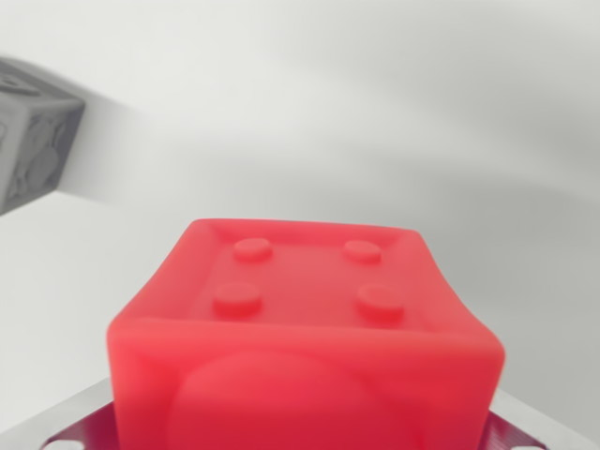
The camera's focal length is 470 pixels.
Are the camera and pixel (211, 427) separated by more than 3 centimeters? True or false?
true
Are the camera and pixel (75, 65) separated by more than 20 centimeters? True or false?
true
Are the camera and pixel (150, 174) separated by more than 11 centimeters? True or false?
true
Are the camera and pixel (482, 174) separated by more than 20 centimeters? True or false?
true
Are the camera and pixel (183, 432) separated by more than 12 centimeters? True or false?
false
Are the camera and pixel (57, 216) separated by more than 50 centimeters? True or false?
false
